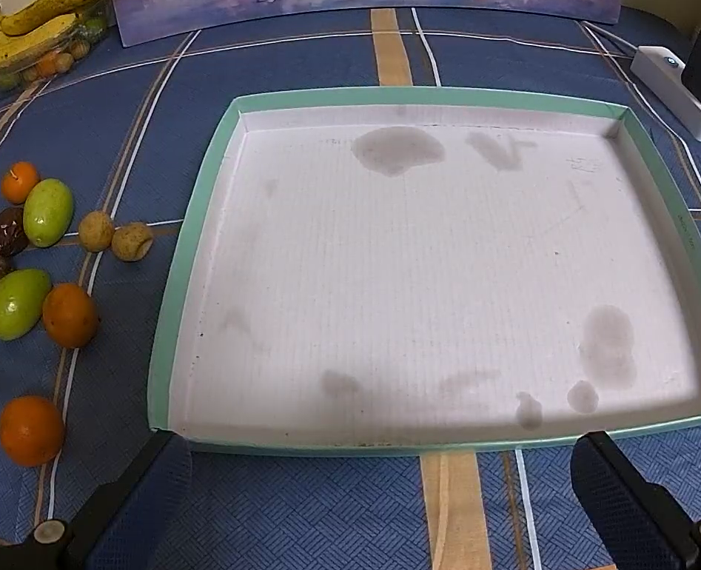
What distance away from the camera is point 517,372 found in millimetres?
206

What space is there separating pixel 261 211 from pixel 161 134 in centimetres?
13.4

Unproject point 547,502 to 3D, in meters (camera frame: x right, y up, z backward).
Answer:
(0.087, -0.096, -0.171)

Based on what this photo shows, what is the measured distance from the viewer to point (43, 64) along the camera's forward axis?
42.0 cm

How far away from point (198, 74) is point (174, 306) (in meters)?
0.259

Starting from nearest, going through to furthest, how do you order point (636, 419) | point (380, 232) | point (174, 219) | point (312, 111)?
point (636, 419), point (380, 232), point (174, 219), point (312, 111)

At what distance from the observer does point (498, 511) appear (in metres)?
0.172

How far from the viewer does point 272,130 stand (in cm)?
31.0

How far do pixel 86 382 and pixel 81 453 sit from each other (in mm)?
41

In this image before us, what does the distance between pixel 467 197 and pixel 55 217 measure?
27.4 cm

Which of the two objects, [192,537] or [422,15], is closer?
[192,537]

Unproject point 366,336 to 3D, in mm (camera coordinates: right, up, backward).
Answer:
(8, -25, -222)

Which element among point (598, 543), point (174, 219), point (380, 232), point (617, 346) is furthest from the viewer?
point (174, 219)

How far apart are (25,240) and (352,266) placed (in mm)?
246

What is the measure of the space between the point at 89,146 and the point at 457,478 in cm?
37.0

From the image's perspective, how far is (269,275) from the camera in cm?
24.6

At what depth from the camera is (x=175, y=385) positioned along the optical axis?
0.202 meters

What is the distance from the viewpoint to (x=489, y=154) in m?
0.287

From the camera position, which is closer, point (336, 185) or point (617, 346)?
point (617, 346)

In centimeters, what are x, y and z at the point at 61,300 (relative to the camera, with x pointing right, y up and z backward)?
(-15.9, -0.7, -21.4)

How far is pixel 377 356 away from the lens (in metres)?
0.216

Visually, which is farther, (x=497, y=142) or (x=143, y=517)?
(x=497, y=142)

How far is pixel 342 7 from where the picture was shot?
426mm
